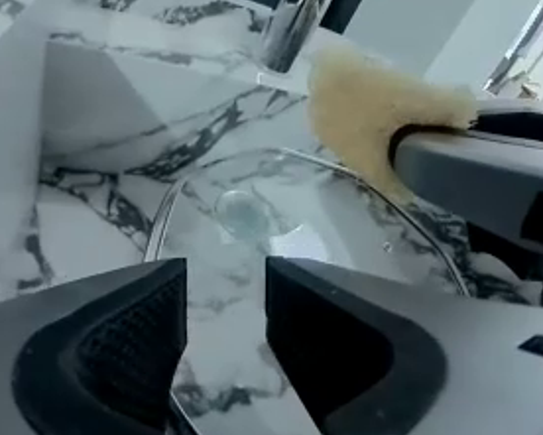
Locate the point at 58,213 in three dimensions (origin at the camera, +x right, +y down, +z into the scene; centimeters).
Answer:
(-17.3, 0.7, 21.3)

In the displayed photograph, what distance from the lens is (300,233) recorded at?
336mm

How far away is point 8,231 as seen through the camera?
0.149 m

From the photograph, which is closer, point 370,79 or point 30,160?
point 370,79

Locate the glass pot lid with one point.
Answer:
[274,207]

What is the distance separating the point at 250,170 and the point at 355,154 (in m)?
0.195

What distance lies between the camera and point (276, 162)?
12.85 inches

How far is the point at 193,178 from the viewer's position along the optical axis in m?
0.304

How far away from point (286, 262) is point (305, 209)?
0.852ft

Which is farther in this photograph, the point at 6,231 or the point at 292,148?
the point at 292,148

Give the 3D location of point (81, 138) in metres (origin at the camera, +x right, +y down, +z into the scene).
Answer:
(-0.161, -0.059, 0.215)

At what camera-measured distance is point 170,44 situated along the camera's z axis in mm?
201

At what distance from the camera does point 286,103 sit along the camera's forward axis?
25.5 centimetres

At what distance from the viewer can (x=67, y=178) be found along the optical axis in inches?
9.15

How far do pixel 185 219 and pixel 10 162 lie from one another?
0.165 metres

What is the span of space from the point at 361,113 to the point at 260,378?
0.200 m

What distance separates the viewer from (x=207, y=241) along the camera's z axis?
0.276 m

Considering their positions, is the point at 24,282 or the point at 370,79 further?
the point at 24,282
